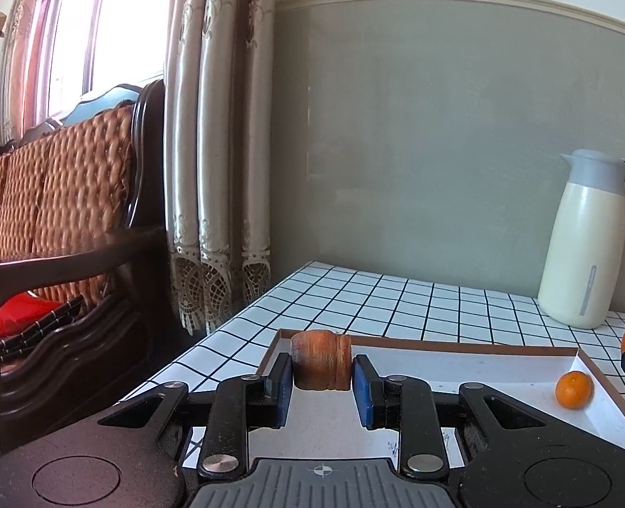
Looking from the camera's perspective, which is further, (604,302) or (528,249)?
(528,249)

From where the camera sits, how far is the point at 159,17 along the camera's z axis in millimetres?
854

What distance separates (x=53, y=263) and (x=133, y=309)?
255mm

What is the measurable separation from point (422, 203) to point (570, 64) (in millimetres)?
407

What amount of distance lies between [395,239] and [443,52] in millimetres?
367

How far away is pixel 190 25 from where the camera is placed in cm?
52.6

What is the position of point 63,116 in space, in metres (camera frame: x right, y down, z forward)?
(-0.850, -0.484, 0.901)

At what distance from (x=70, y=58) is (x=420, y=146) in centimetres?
156.2

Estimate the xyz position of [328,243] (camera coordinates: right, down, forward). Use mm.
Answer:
(31, -20, 691)

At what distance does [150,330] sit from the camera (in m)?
0.690

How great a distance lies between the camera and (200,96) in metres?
0.552

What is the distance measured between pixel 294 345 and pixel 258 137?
1.760 feet

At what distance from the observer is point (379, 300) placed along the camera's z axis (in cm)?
51.9

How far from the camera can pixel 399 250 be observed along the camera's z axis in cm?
63.9

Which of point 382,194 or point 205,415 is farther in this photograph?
point 382,194

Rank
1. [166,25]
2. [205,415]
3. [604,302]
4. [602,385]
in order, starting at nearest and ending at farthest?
1. [205,415]
2. [602,385]
3. [604,302]
4. [166,25]

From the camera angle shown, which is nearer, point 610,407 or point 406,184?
point 610,407

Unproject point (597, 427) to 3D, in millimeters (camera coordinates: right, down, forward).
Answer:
(274, 161, 219)

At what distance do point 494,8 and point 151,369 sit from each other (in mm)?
1005

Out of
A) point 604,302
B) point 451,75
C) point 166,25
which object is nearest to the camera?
point 604,302

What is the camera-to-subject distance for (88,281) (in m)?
0.676

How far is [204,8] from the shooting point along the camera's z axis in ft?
1.700

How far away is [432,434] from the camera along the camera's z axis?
0.067m
